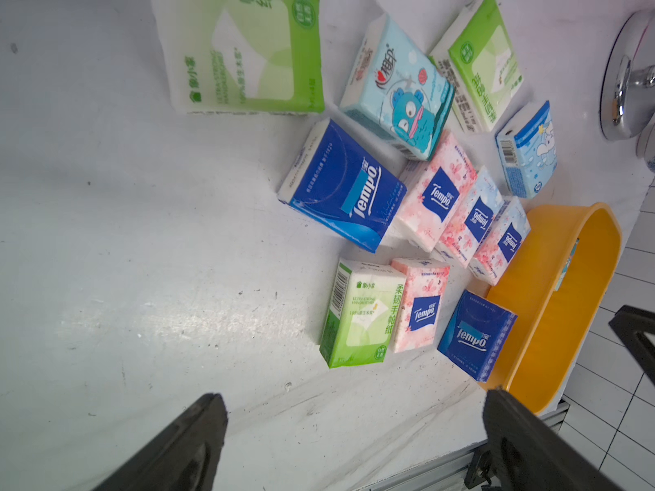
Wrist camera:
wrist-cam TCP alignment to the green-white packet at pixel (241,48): left by 1.8 inches, up by 4.2 inches
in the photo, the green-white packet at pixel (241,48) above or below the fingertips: above
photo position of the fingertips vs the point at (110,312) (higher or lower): lower
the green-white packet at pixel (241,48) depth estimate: 4.9 inches
